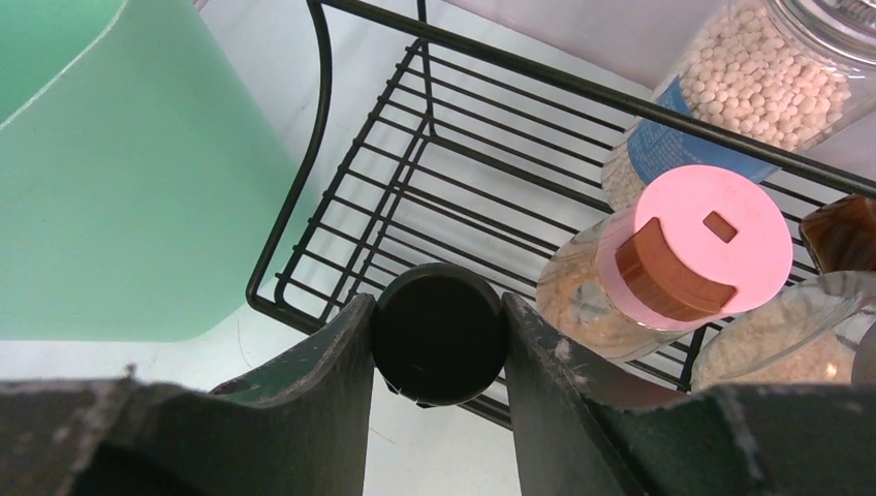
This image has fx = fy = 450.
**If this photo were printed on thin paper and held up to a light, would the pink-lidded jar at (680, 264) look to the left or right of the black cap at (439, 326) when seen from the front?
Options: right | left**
right

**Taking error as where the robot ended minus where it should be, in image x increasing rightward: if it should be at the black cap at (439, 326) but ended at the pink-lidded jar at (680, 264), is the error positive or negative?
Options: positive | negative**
positive

